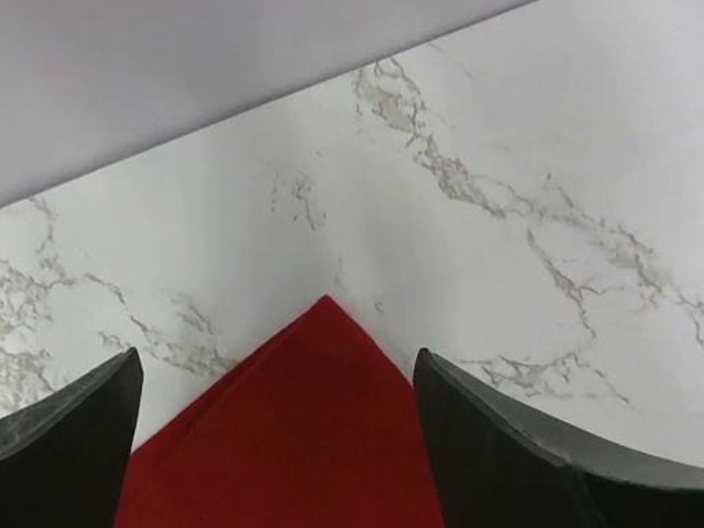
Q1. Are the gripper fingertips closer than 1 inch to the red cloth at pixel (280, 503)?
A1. No

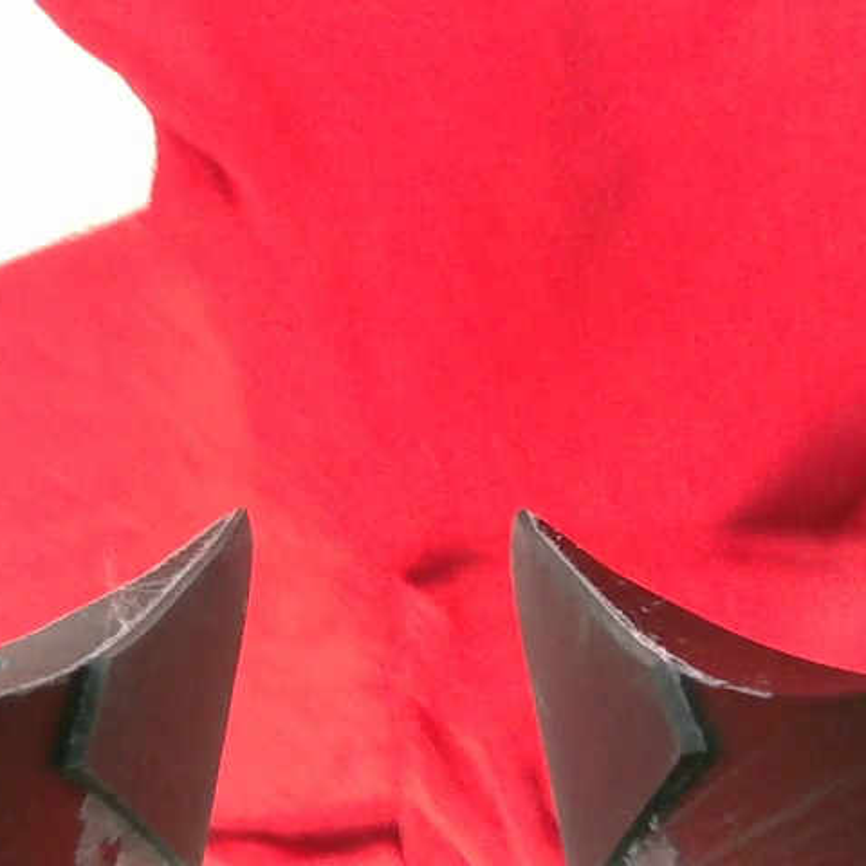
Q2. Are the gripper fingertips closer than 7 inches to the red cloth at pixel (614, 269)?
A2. Yes

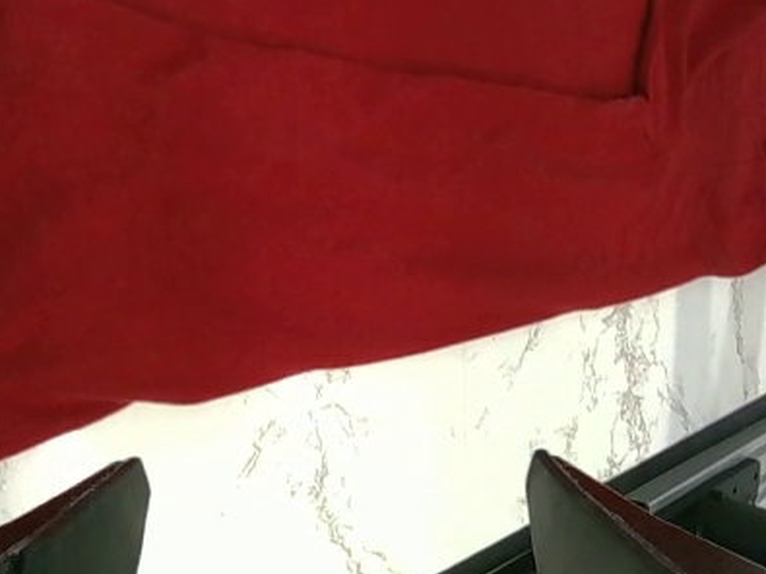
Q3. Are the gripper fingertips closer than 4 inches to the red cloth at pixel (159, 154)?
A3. No

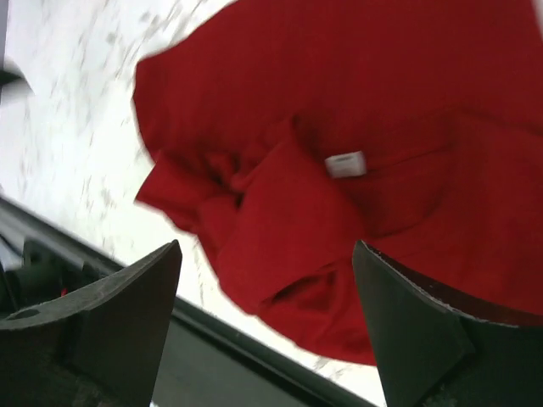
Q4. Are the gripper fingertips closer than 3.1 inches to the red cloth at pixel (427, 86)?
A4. No

